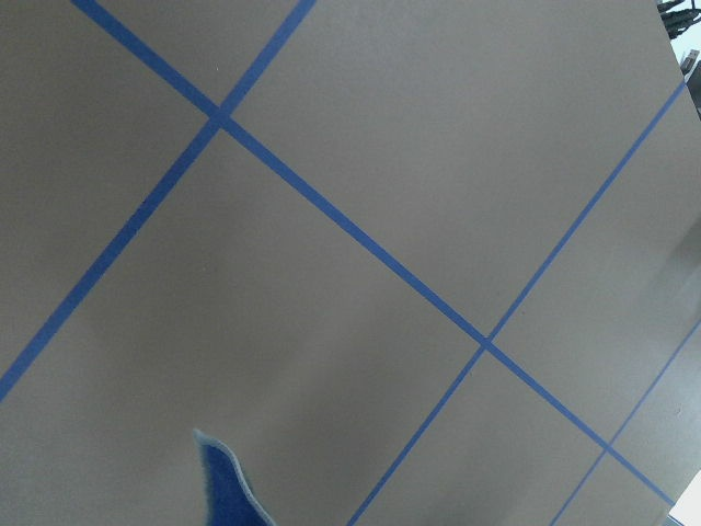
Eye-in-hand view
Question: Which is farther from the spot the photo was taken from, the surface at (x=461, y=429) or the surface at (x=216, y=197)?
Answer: Given the surface at (x=461, y=429) and the surface at (x=216, y=197), the farther one from the lens is the surface at (x=461, y=429).

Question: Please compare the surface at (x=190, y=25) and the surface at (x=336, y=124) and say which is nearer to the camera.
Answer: Of the two, the surface at (x=190, y=25) and the surface at (x=336, y=124), the one nearest the camera is the surface at (x=190, y=25).

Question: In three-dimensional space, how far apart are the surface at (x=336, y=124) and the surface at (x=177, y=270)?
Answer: The straight-line distance between the surface at (x=336, y=124) and the surface at (x=177, y=270) is 17.1 cm.

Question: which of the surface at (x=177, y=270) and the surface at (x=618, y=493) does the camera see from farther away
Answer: Measured from the camera, the farther of the surface at (x=177, y=270) and the surface at (x=618, y=493) is the surface at (x=618, y=493).

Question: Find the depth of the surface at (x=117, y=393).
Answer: The depth at the surface at (x=117, y=393) is 39.8 cm.

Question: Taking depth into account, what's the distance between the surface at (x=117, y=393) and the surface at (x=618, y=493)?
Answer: As the crow flies, the surface at (x=117, y=393) to the surface at (x=618, y=493) is 87.6 cm.

